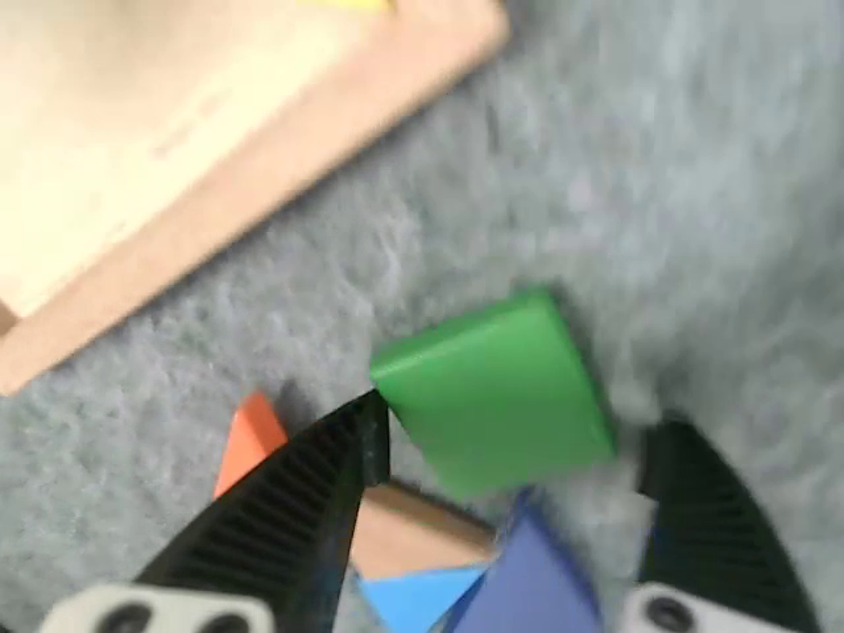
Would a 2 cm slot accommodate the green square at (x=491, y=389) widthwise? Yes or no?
no
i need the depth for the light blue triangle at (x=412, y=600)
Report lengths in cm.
about 14.5 cm
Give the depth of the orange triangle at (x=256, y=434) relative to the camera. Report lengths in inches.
about 4.7 in
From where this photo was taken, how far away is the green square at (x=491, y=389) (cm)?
about 10.9 cm
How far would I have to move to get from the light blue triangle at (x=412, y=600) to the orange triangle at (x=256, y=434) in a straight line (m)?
about 0.061 m
